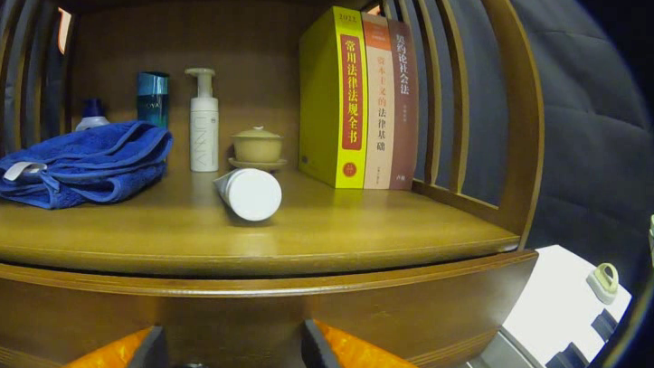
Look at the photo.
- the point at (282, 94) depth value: 469 mm
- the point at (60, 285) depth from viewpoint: 90 mm
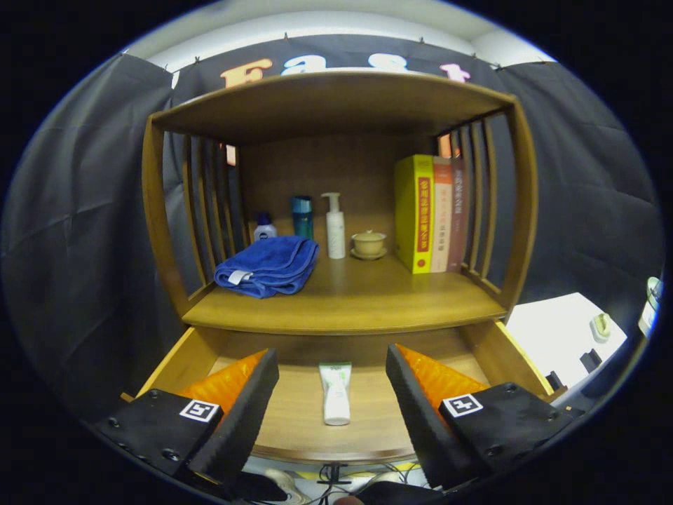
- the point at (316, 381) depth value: 319 mm
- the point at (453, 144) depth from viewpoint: 429 mm
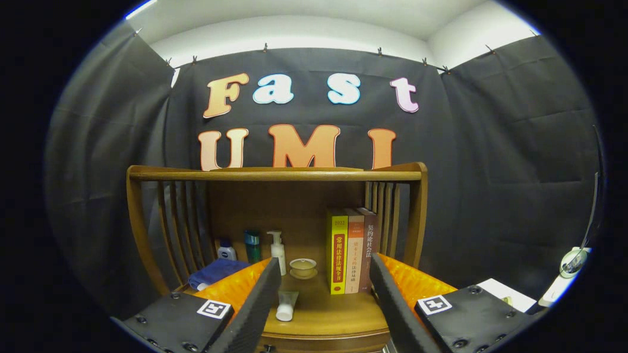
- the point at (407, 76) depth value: 1287 mm
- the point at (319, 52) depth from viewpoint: 1252 mm
